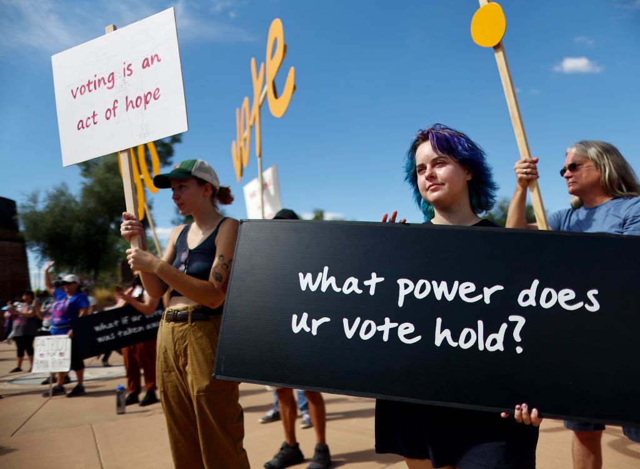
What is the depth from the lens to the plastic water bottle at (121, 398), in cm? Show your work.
Edges: (121, 385), (121, 414)
Physical size across the view: about 33.8 cm
Apparent size = 414 - 385 = 29 px
Focal length: about 430 px
Depth = focal length * physical size / apparent size = 430 * 33.8 / 29 = 501.2 cm
